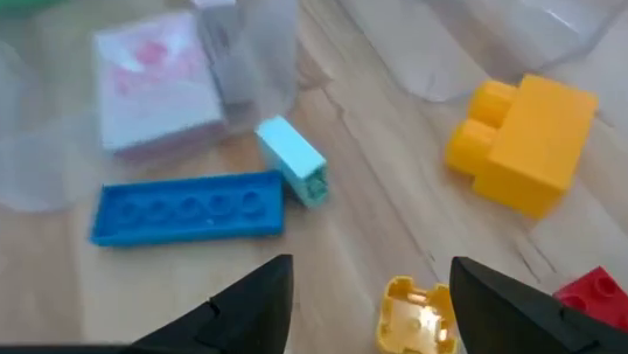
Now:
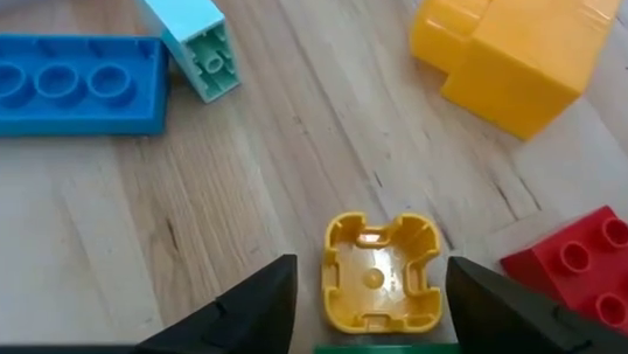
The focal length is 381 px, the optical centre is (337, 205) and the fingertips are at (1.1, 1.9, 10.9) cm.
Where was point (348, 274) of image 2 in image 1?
[399, 318]
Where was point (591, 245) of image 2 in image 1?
[587, 296]
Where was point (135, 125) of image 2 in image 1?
[268, 229]
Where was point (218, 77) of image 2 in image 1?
[319, 194]
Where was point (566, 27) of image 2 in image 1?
[552, 144]
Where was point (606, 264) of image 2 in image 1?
[599, 310]
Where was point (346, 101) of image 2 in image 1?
[403, 200]
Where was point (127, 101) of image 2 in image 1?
[261, 213]
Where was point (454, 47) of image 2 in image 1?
[477, 160]
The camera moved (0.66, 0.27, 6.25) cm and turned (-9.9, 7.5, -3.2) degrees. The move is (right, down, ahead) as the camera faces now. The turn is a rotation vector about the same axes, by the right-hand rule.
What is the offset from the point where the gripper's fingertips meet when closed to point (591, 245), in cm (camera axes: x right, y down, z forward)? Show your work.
In image 1: (587, 296)
Lens distortion: small
Corrected for the turn = (587, 296) rotated by (9.9, -7.5, 3.2) degrees = (512, 236)
Disparity in x = 512 − 591 = -79 px
Pixels from centre = 512 − 337 = 175 px
Depth = (focal length × move right − pixels from centre × move ahead) / disparity = (381 × 0.66 − 175 × 6.25) / (-79) = (251.46 − 1093.75) / (-79) = -842.29 / (-79) = 10.7 cm
Right of the camera = (x − centre x) × depth / focal length = (591 − 337) × 10.7 / 381 = 7.1 cm
Down from the camera = (y − centre y) × depth / focal length = (245 − 205) × 10.7 / 381 = 1.1 cm
Offset = (right, down, depth) − fingertips = (7.1, 1.1, 10.7) − (1.1, 1.9, 10.9) = (6.0, -0.8, -0.2) cm
Between the fingers? no
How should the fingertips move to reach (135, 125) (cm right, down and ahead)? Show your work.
In image 1: (268, 229)
Lens distortion: small
Corrected for the turn = (268, 229) rotated by (9.9, -7.5, 3.2) degrees = (215, 157)
Disparity in x = 215 − 135 = 80 px
Pixels from centre = 215 − 337 = -122 px
Depth = (focal length × move right − pixels from centre × move ahead) / disparity = (381 × 0.66 − (-122) × 6.25) / 80 = (251.46 − (-762.5)) / 80 = 1013.96 / 80 = 12.7 cm
Right of the camera = (x − centre x) × depth / focal length = (135 − 337) × 12.7 / 381 = -6.7 cm
Down from the camera = (y − centre y) × depth / focal length = (125 − 205) × 12.7 / 381 = -2.7 cm
Offset = (right, down, depth) − fingertips = (-6.7, -2.7, 12.7) − (1.1, 1.9, 10.9) = (-7.8, -4.6, 1.8) cm
Between the fingers? no
